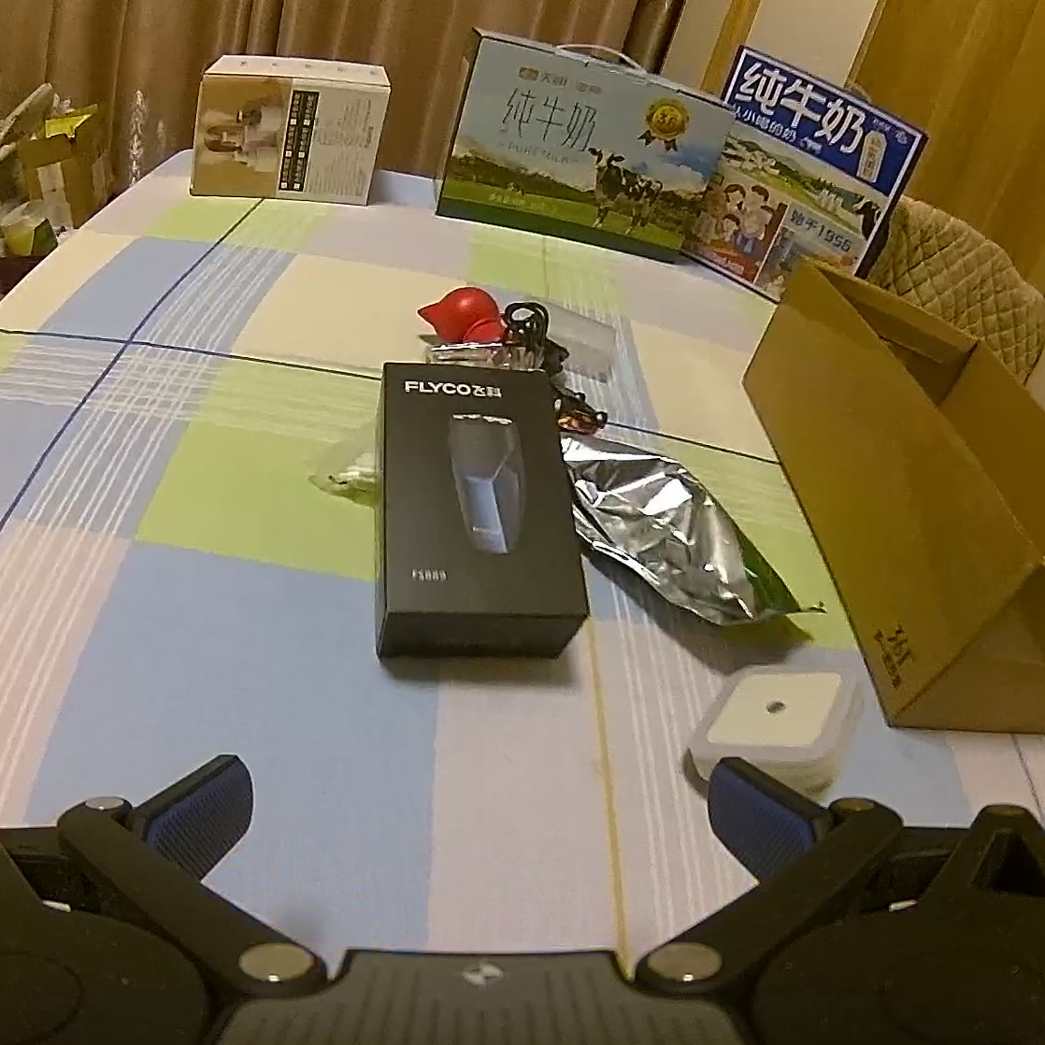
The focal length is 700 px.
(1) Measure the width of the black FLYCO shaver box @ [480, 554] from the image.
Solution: ~7.8 cm
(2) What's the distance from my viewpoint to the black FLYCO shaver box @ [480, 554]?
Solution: ~26.8 cm
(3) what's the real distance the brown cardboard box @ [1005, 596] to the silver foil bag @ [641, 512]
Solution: ~18.8 cm
